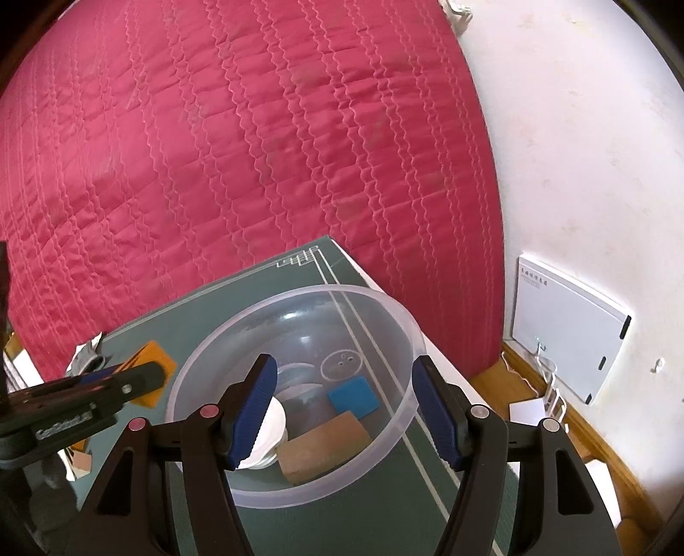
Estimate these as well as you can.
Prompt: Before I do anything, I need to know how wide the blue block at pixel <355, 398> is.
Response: 1.2 in.

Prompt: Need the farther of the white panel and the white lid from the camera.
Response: The white panel.

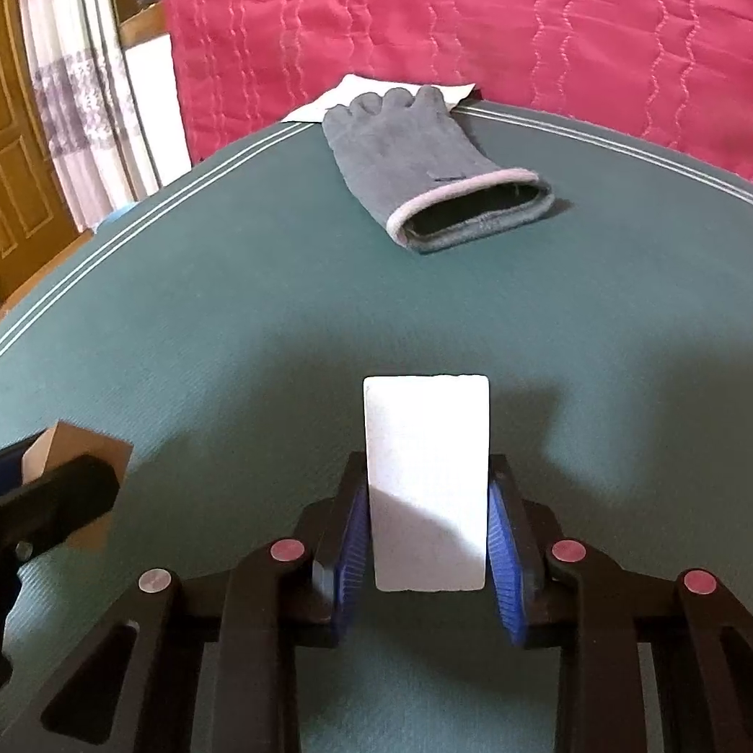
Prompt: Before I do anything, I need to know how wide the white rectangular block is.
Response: 1.1 in.

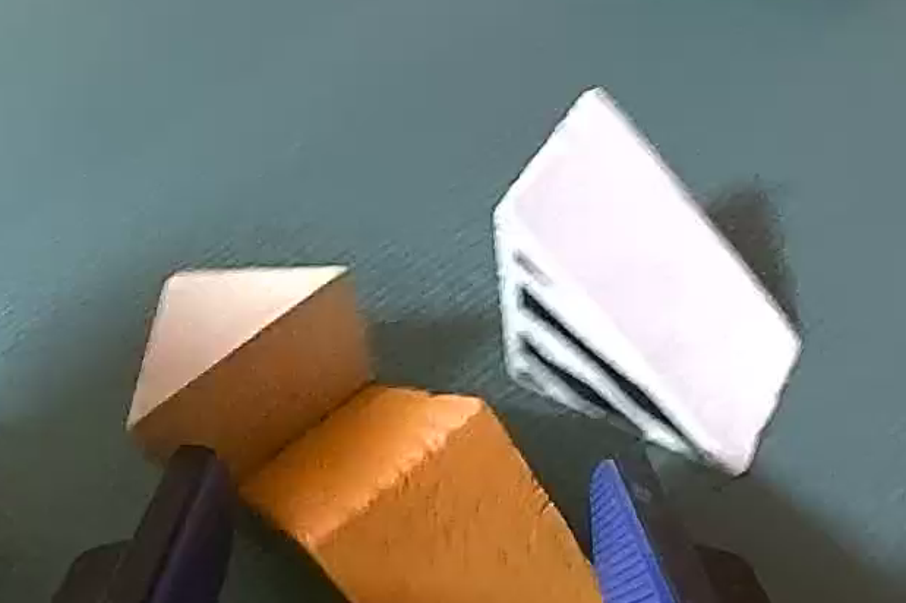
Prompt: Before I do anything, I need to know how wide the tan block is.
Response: 1.3 in.

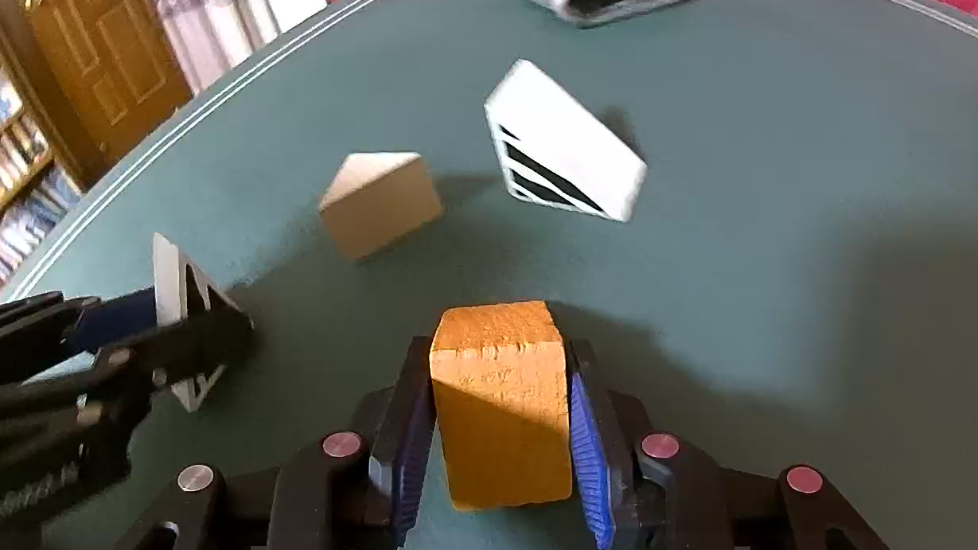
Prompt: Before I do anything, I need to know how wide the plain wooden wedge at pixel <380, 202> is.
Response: 1.6 in.

